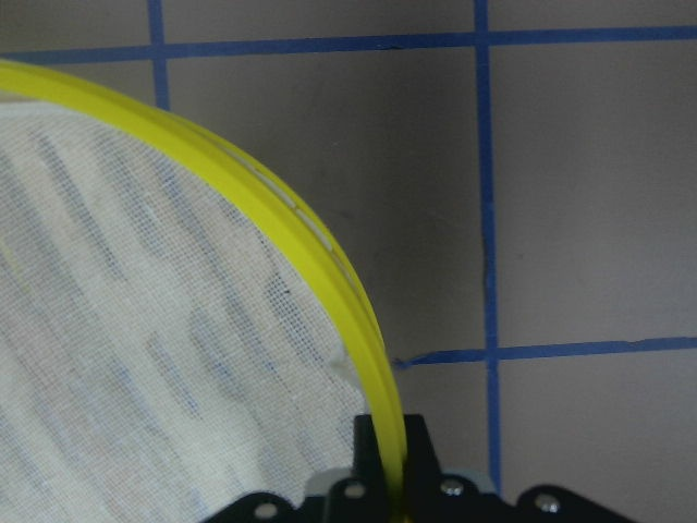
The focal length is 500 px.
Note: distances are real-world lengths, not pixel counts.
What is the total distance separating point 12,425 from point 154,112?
11.7 cm

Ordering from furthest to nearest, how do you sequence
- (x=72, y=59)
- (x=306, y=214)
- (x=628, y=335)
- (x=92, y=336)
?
(x=628, y=335), (x=72, y=59), (x=92, y=336), (x=306, y=214)

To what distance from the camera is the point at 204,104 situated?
1.208ft

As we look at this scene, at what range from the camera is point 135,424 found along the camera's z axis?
0.541 feet

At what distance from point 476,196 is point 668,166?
150 mm

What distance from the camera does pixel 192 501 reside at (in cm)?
16.7

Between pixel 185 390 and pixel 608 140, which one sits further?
pixel 608 140

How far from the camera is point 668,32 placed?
0.37 m

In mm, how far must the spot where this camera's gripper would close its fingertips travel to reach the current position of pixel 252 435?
45

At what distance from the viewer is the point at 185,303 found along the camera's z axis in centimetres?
15.8

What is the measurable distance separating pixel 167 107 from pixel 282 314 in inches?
10.75

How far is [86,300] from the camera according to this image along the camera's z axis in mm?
157

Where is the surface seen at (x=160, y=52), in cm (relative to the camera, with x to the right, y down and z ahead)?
(-14.1, -14.9, 36.3)

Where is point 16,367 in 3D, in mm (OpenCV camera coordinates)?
(-108, 35, 159)

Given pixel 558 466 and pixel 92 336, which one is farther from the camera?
pixel 558 466

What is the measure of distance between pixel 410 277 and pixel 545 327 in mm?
114

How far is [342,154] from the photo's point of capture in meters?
0.38

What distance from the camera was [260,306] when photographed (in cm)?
15.6

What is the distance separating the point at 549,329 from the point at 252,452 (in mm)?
297

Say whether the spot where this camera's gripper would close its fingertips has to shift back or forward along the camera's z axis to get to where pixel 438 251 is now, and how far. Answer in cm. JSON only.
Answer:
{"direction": "forward", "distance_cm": 22.6}

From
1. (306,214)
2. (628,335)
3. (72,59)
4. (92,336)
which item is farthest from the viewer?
(628,335)

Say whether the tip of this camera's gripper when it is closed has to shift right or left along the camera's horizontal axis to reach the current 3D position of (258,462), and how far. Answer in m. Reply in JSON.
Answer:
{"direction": "left", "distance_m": 0.042}

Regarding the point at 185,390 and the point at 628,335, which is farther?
the point at 628,335

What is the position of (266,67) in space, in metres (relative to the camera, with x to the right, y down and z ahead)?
(-0.065, -0.139, 0.367)

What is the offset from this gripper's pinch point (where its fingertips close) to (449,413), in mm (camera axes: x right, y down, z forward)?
(64, 64, 241)

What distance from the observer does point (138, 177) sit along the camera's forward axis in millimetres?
148

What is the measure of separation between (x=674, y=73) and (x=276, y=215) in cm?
38.9
